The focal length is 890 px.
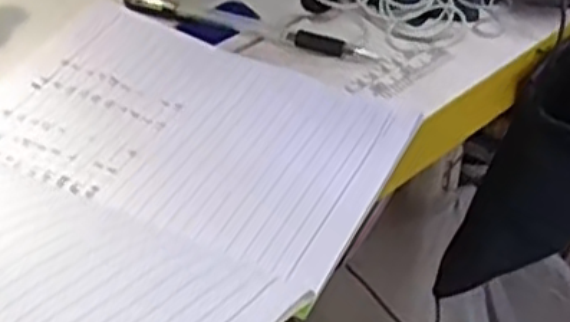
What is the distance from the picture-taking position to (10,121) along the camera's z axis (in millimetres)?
470

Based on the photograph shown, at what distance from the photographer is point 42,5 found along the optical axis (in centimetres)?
53.0

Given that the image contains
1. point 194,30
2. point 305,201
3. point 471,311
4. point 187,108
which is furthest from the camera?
point 471,311

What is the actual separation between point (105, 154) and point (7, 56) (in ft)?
0.32

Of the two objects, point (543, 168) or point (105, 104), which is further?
point (543, 168)

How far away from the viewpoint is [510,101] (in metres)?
0.53

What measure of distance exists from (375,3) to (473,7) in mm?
61

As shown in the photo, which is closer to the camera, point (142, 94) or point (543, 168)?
point (142, 94)

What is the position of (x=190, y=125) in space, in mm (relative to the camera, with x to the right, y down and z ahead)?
(-49, -18, 468)

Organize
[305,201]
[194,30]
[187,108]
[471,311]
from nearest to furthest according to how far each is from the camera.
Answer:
[305,201]
[187,108]
[194,30]
[471,311]

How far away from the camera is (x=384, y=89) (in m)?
0.50

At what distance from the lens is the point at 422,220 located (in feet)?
2.62

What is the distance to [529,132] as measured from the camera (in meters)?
0.54

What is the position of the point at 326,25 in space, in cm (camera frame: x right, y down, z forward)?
(2.5, -8.3, 54.1)

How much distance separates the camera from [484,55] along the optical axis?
525 millimetres

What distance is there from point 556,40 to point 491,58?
46 mm

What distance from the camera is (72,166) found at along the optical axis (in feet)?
1.47

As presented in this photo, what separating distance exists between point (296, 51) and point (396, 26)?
0.07 m

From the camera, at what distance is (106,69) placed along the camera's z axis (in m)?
0.50

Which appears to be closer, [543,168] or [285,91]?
[285,91]

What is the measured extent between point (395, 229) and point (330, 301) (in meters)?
0.19

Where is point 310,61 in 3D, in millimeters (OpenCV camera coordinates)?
(15, -58, 513)

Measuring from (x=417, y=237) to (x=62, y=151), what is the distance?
419 mm
